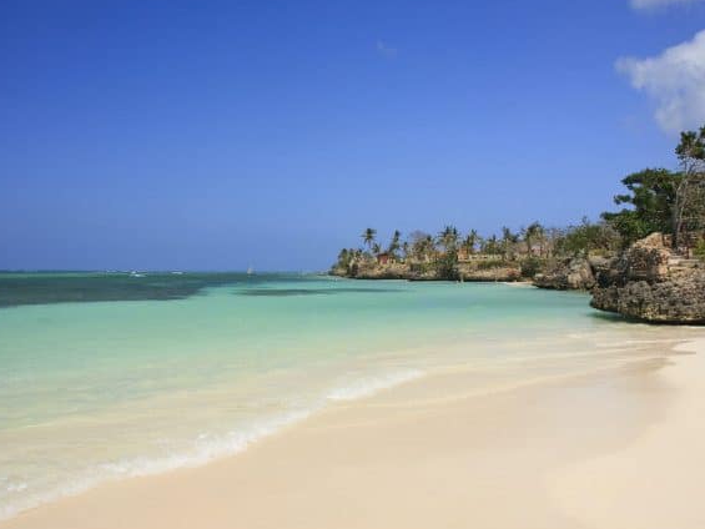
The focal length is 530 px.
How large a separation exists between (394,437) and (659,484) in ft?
7.73

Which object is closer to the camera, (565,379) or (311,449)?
(311,449)

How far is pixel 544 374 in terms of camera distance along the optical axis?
8748mm

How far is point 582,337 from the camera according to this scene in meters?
14.0

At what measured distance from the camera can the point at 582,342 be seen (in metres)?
13.0

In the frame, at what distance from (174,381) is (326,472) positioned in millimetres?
4687

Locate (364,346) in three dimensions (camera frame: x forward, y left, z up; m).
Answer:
(12.38, -0.29, -1.93)

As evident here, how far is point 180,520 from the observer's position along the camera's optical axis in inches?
138

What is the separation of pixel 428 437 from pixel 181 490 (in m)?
2.49

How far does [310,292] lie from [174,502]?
139 feet

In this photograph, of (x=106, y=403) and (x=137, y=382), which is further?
(x=137, y=382)

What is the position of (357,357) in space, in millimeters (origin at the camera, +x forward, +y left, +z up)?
(10678, -100, -1893)

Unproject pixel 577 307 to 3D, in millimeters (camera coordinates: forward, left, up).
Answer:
(25419, -10816, -2084)

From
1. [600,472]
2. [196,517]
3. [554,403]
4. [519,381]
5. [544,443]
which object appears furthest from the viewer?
[519,381]

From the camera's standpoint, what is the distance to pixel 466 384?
7972 mm

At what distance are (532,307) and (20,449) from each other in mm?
23899

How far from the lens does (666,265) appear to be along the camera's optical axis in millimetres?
18315

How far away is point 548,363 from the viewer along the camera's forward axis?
389 inches

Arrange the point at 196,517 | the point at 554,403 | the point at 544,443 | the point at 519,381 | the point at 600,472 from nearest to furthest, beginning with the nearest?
1. the point at 196,517
2. the point at 600,472
3. the point at 544,443
4. the point at 554,403
5. the point at 519,381

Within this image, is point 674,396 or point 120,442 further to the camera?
point 674,396

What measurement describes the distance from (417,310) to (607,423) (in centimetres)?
1892

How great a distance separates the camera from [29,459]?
4.72 m

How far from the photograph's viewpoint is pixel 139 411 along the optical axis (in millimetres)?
6487
